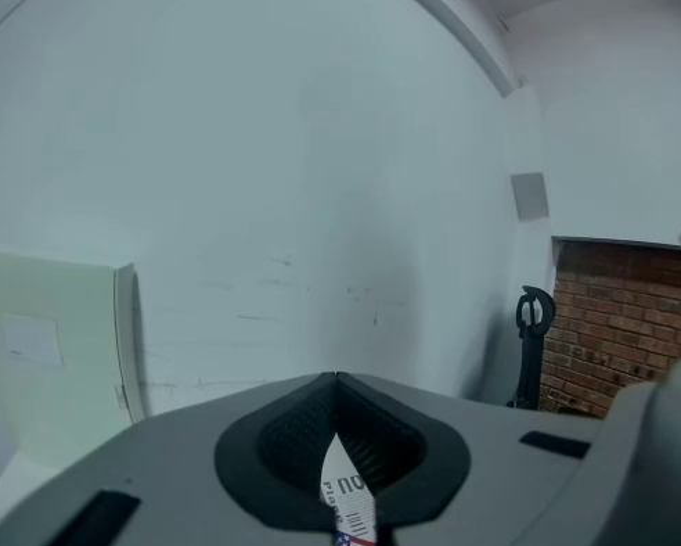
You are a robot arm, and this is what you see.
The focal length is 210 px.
Can you tell how far the point at (180, 219) is from the camera (millimetres)?

241 mm

Can you tell how far the point at (409, 294) is from the camera (millimetres)?

465 mm

Can you tell how far the point at (307, 189) is from the camera (millimetres)?

324 mm

Can you tell how far the point at (306, 373) is from the camera (millimetres)?

368 mm

Can you tell how far the point at (360, 157) is from the camera (millimetres)?

364 mm

Can you tell how far the point at (521, 287) is from the camera (millimetres)?

809 mm

Could you estimate how far the point at (482, 196) is from the camera (millimetres)?

604 mm

